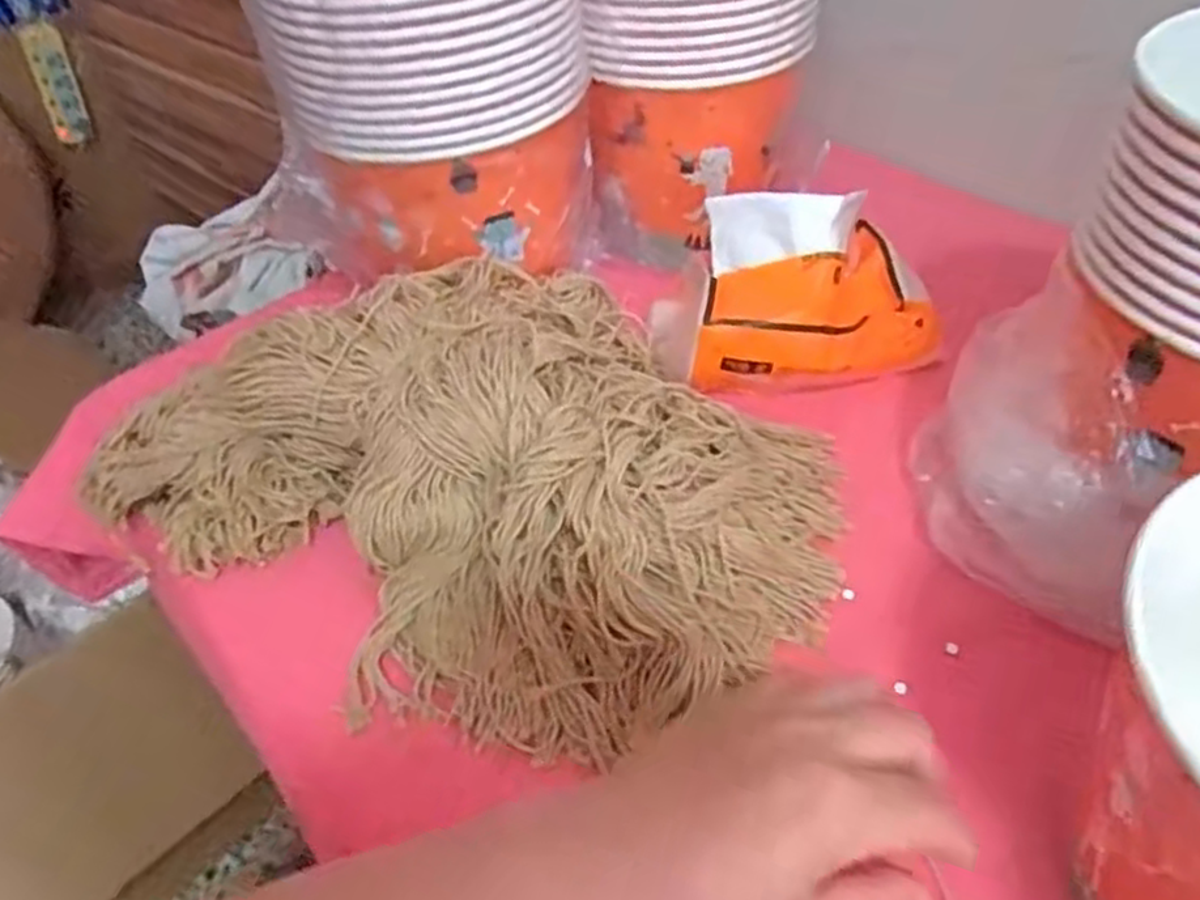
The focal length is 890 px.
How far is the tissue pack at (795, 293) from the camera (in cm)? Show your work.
Edges: (648, 311), (937, 311)
Real span ≈ 16.1 cm
Span in the image = 937 - 648 = 289 px
Distance = focal length * real span / span in the image = 890 * 16.1 / 289 = 49.6 cm
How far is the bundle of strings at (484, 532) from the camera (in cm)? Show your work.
Edges: (87, 507), (841, 507)
Real span ≈ 36.8 cm
Span in the image = 841 - 87 = 754 px
Distance = focal length * real span / span in the image = 890 * 36.8 / 754 = 43.4 cm
